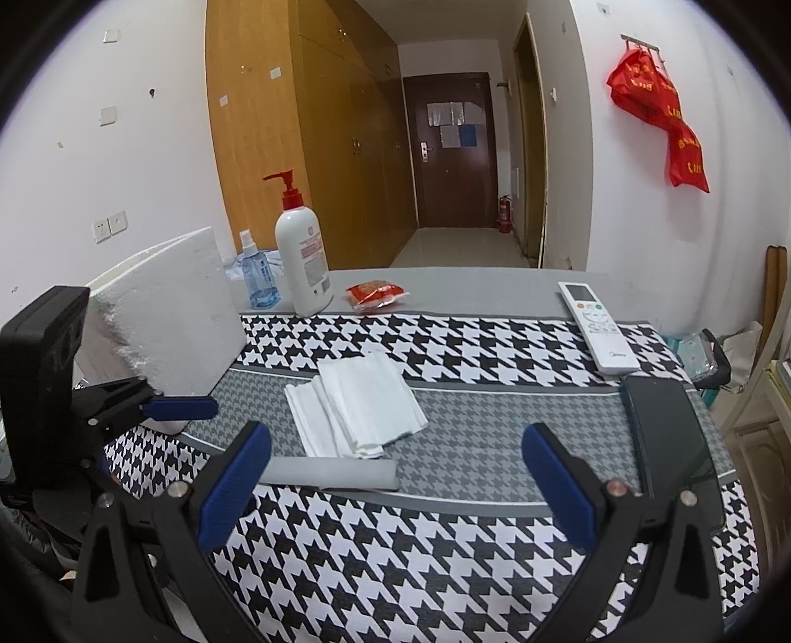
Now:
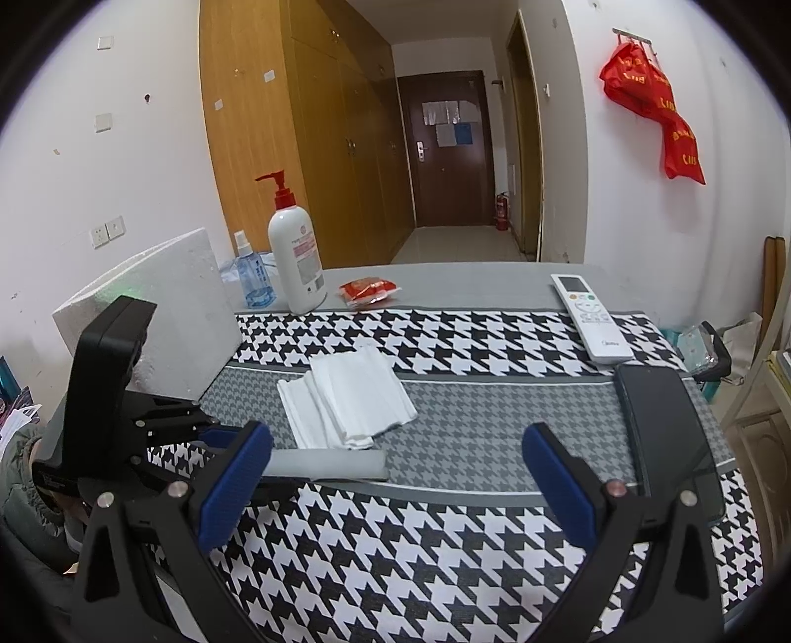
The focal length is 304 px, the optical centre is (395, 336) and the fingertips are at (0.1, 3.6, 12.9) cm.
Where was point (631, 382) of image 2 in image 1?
[637, 393]
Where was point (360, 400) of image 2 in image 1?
[370, 408]
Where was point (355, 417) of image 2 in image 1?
[365, 425]
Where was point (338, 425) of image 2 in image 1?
[348, 433]
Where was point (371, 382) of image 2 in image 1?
[381, 389]
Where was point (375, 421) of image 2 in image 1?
[386, 430]
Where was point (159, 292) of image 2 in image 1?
[164, 292]
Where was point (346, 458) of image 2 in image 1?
[356, 467]
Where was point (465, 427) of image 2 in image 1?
[476, 436]
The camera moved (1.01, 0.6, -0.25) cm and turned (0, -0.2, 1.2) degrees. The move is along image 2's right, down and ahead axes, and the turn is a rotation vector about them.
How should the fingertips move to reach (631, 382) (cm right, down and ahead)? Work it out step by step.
Same point in image 1: (637, 393)
Lens distortion: too large to triangulate
Depth ≈ 19.9 cm
Right of the camera ≈ 20.1 cm
Down from the camera ≈ 3.9 cm
Offset = (right, down, depth) - fingertips = (20.1, 3.9, 19.9) - (0.1, 3.6, 12.9) = (20.0, 0.3, 7.0) cm
If I closed now, would that point be between the fingertips? no
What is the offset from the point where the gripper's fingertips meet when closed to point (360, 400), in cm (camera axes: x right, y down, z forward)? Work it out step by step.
Same point in image 1: (370, 408)
Lens distortion: small
Corrected for the turn = (370, 408) rotated by (0, 0.2, -1.2) degrees = (373, 408)
Disparity in x = 373 - 360 = 13 px
Pixels from centre = 373 - 395 = -22 px
Depth = (focal length × move right - pixels from centre × move ahead) / disparity = (304 × 1.01 - (-22) × (-0.25)) / 13 = (307.04 - 5.5) / 13 = 301.54 / 13 = 23.2 cm
Right of the camera ≈ -2.8 cm
Down from the camera ≈ 5.0 cm
Offset = (right, down, depth) - fingertips = (-2.8, 5.0, 23.2) - (0.1, 3.6, 12.9) = (-2.9, 1.4, 10.3) cm
If I closed now, would that point be between the fingertips? no
